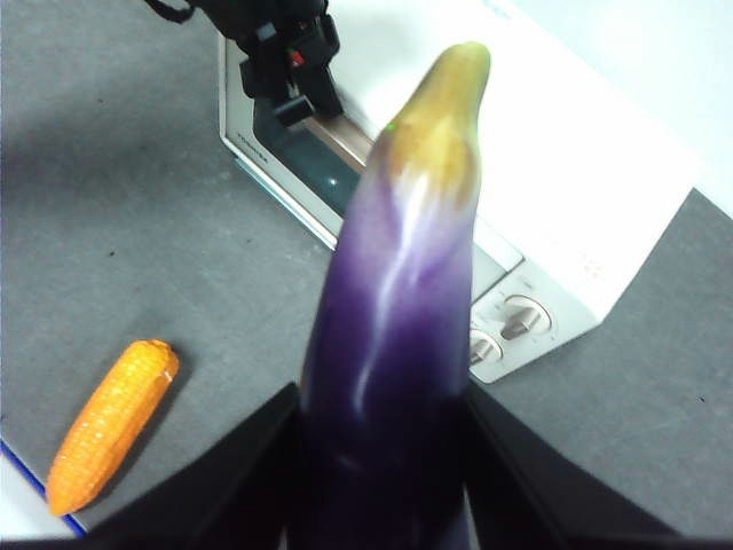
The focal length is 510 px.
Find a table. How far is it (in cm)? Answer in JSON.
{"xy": [115, 205], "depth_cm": 49.9}
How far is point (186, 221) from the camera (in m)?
0.510
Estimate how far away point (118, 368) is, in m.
0.404
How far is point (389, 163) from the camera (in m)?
0.094
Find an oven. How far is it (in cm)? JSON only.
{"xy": [596, 185], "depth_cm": 38.7}
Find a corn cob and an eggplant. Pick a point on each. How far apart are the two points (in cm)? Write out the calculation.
Corn cob: at (115, 424), depth ~ 38.6 cm
Eggplant: at (395, 298), depth ~ 8.8 cm
Offset in the image plane ~ 22.5 cm
Depth offset = 38.6 - 8.8 = 29.8 cm
Straight-line distance = sqrt(offset in the image plane**2 + depth offset**2) = sqrt(22.5**2 + 29.8**2) = 37.3 cm
